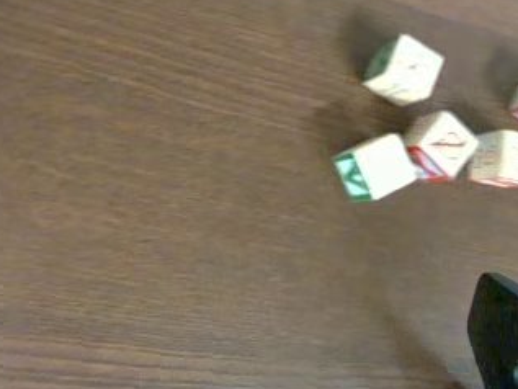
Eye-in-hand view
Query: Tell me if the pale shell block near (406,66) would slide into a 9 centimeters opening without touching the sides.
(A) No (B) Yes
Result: B
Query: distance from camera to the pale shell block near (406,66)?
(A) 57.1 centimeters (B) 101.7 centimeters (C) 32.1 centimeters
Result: C
